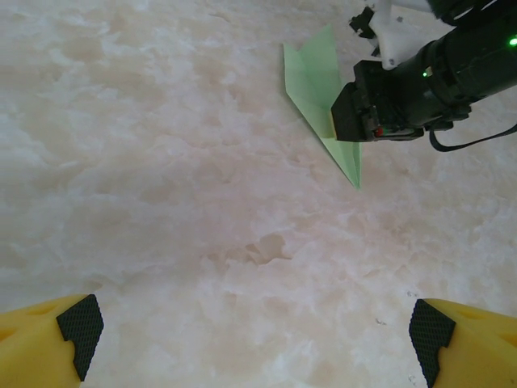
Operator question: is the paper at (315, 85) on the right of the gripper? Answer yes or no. yes
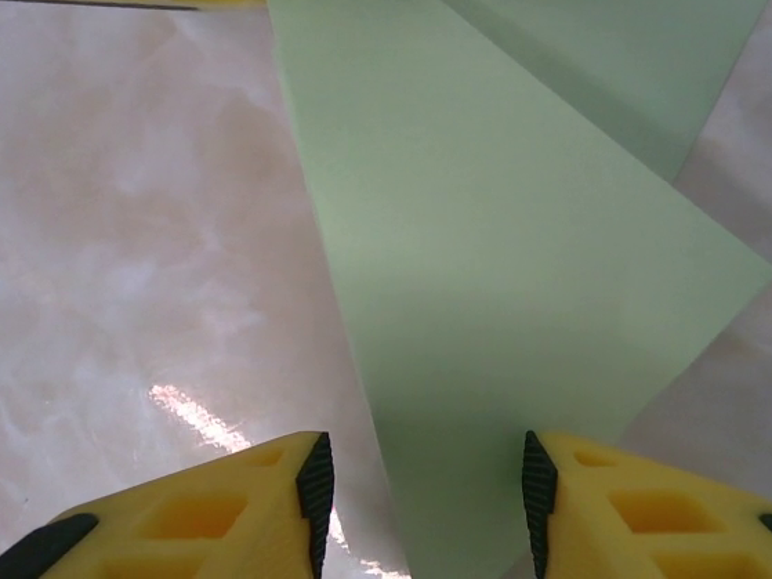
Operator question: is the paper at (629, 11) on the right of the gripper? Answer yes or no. yes
